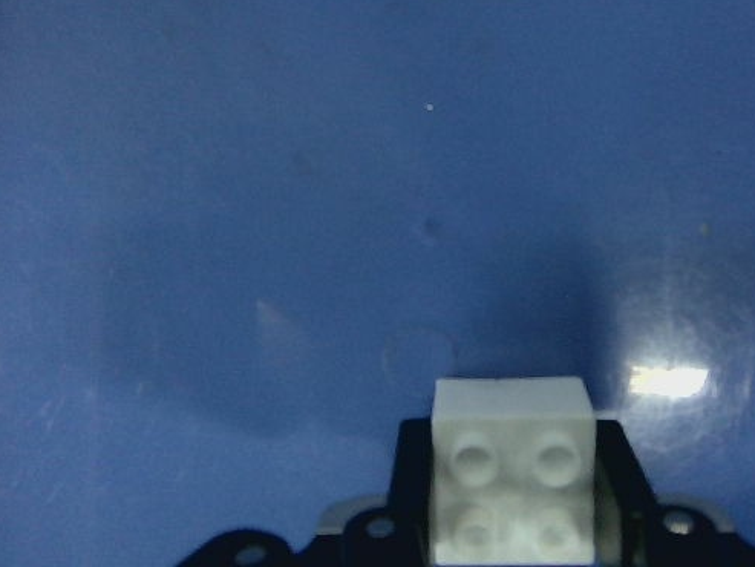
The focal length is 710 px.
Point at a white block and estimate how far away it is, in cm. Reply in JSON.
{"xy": [513, 437], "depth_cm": 14.1}
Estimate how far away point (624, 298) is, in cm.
16.8
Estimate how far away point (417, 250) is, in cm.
16.3
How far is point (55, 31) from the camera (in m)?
0.153
